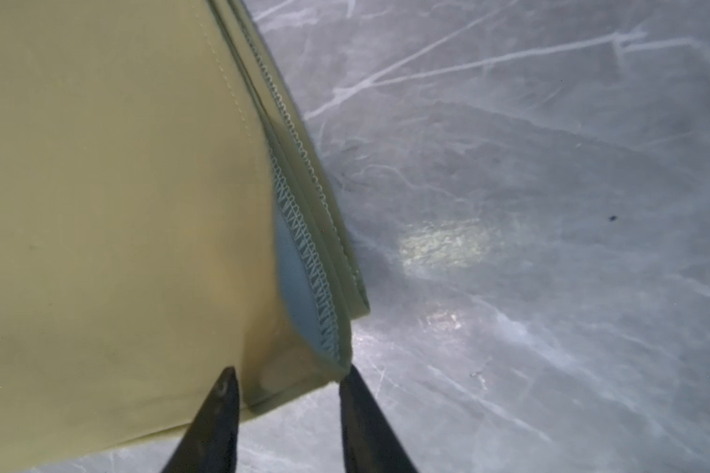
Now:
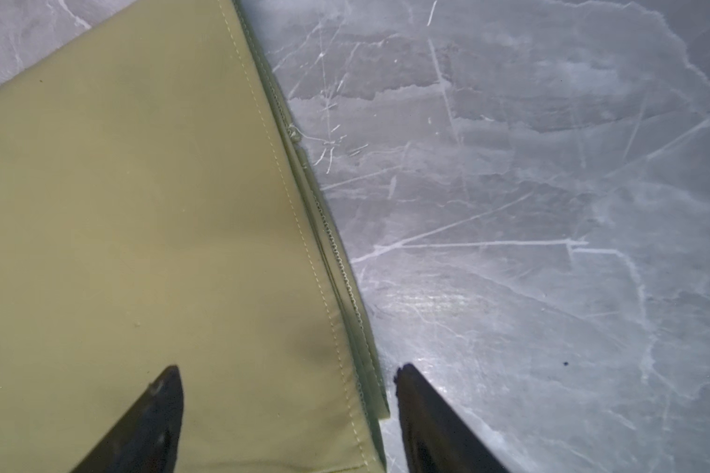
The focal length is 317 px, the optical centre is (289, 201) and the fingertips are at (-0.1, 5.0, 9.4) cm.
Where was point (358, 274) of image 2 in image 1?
[315, 134]
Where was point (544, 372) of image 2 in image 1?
[581, 234]
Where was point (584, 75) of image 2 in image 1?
out of view
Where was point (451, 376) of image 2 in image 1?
[451, 257]
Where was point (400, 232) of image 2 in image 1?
[369, 63]
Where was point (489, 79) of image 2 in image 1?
out of view
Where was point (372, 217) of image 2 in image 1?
[327, 49]
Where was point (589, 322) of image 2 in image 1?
[647, 154]
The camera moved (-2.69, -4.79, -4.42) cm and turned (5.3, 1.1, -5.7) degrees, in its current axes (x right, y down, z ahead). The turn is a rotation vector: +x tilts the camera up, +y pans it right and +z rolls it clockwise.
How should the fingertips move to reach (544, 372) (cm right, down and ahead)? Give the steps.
In image 1: (581, 234)
Lens distortion: small, but non-square pixels can throw off triangulation
Depth ≈ 15.6 cm
Right of the camera ≈ 12.6 cm
Down from the camera ≈ 7.9 cm
From the fingertips = (right, down, depth) − fingertips = (12.6, 7.9, 15.6) − (-0.1, 5.0, 9.4) = (12.7, 2.9, 6.2) cm
Between the fingers? no
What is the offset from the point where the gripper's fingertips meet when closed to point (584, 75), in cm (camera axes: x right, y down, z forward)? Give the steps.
In image 1: out of view, so can't triangulate
Depth ≈ 15.0 cm
Right of the camera ≈ 14.1 cm
Down from the camera ≈ -5.6 cm
From the fingertips = (right, down, depth) − fingertips = (14.1, -5.6, 15.0) − (-0.1, 5.0, 9.4) = (14.2, -10.6, 5.6) cm
Between the fingers? no
